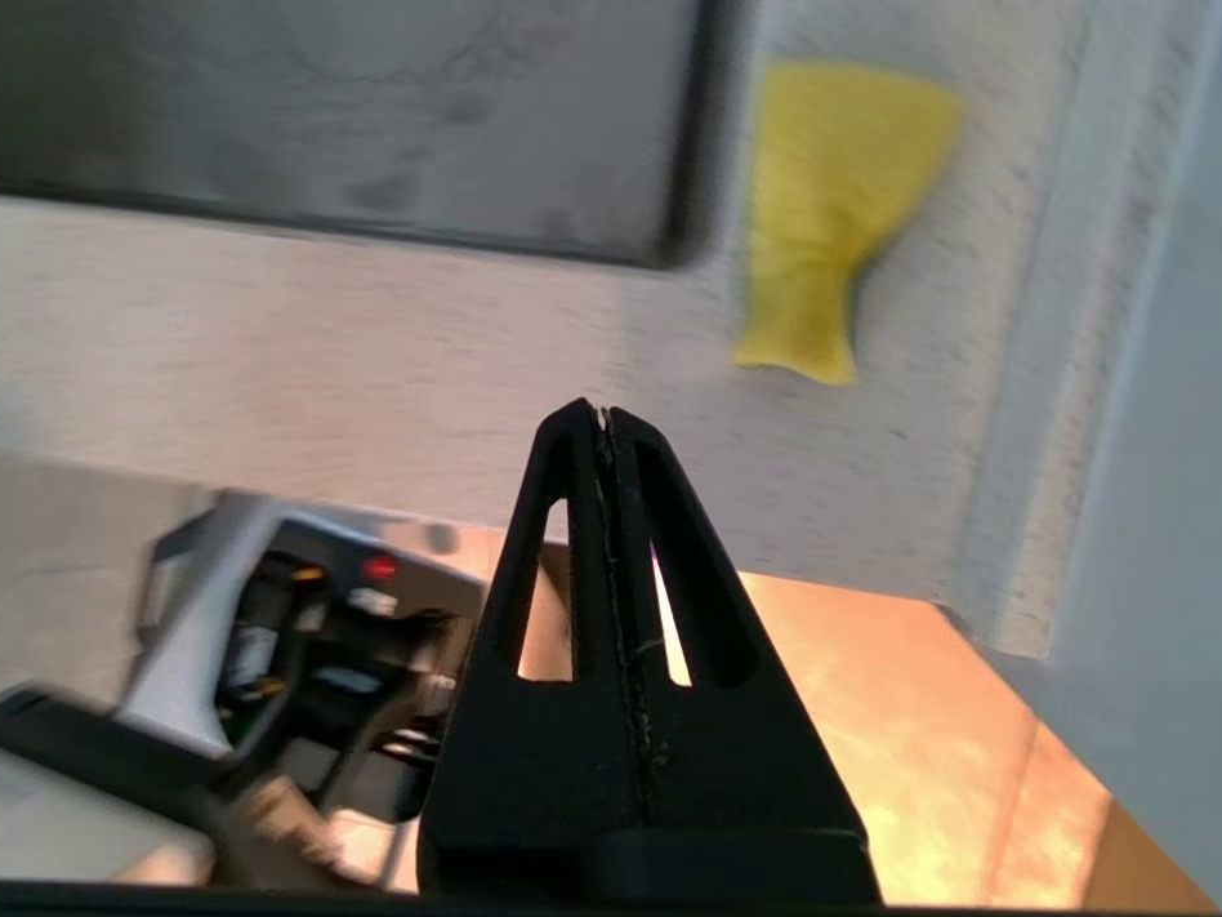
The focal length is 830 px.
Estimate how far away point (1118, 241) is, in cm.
24.0
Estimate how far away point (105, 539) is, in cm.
129.4
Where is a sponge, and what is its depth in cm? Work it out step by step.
Position in the image: (834, 219)
Edges: (799, 373), (868, 64)
Size in the image = √((868 − 799)² + (373 − 64)²) = 317 px
Actual size ≈ 10.4 cm
Distance = focal length × actual size / size in the image = 830 × 10.4 / 317 = 27.2 cm
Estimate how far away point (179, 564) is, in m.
1.166
